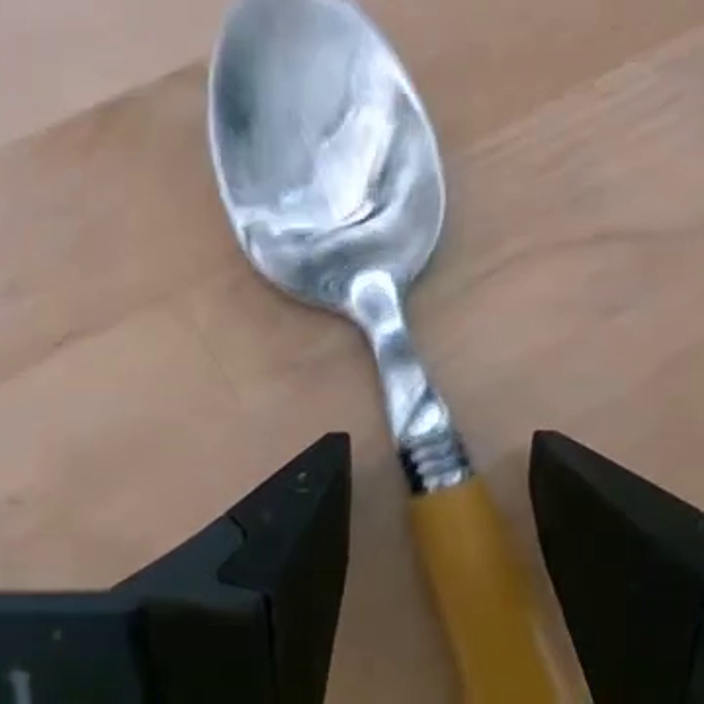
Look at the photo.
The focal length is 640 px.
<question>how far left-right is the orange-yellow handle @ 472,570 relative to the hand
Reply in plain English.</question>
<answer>Laterally, the orange-yellow handle @ 472,570 lies away from the gripper tips by 0.004 m to the right.</answer>
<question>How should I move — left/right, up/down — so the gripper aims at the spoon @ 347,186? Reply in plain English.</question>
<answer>The end effector points straight at the spoon @ 347,186 after shifting 0.017 m to the left and 0.045 m up.</answer>
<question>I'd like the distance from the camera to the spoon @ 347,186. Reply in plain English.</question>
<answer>Seen from the camera, the spoon @ 347,186 lies at a depth of 0.118 m.</answer>
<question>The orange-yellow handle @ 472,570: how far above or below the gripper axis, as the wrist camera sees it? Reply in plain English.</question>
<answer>The gripper's vertical error to the orange-yellow handle @ 472,570, expressed in its own frame, is 0.010 m down.</answer>
